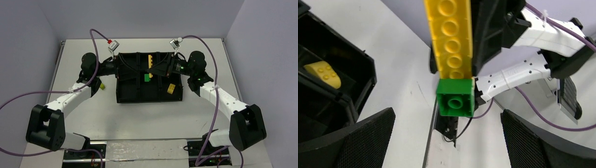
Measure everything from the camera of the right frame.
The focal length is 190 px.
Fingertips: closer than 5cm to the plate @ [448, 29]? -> no
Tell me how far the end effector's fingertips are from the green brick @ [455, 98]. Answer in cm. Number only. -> 2.0
